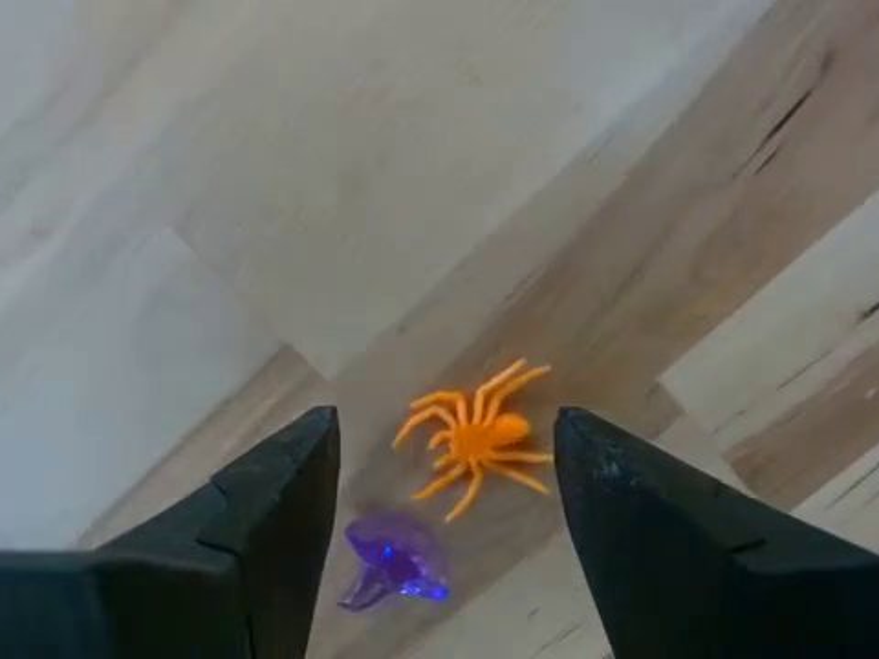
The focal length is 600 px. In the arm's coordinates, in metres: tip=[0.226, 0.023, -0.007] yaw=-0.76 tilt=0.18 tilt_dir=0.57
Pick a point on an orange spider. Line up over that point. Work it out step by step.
Orange spider: pixel (478, 434)
Where the gripper would land: (451, 429)
Offset right in the picture ≈ 0.005 m
Offset up in the picture ≈ -0.001 m
Picture right, in the arm's axes = (cos(yaw), sin(yaw)) = (cos(-0.76), sin(-0.76)) = (0.725, -0.689)
Picture up, in the arm's axes = (-sin(yaw), cos(yaw)) = (0.689, 0.725)
Move = offset right · picture right + offset up · picture up = 0.005 · (0.725, -0.689) + (-0.001) · (0.689, 0.725) = (0.003, -0.004) m
Goal = tip + move = (0.226, 0.023) + (0.003, -0.004) = (0.229, 0.019) m
Distance to move = √(0.003² + (-0.004)²) = 0.005 m
Lined up before the move (within 0.02 m)? 0.005 < 0.02, so yes
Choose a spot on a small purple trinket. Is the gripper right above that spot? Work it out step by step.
Small purple trinket: pixel (394, 561)
Where the gripper would land: (451, 429)
Offset right in the picture ≈ -0.011 m
Offset up in the picture ≈ -0.029 m
Picture right, in the arm's axes = (cos(yaw), sin(yaw)) = (cos(-0.76), sin(-0.76)) = (0.725, -0.689)
Picture up, in the arm's axes = (-sin(yaw), cos(yaw)) = (0.689, 0.725)
Move = offset right · picture right + offset up · picture up = -0.011 · (0.725, -0.689) + (-0.029) · (0.689, 0.725) = (-0.028, -0.013) m
Goal = tip + move = (0.226, 0.023) + (-0.028, -0.013) = (0.198, 0.010) m
Distance to move = √((-0.028)² + (-0.013)²) = 0.031 m
Lined up (within 0.02 m)? 0.031 ≥ 0.02, so no
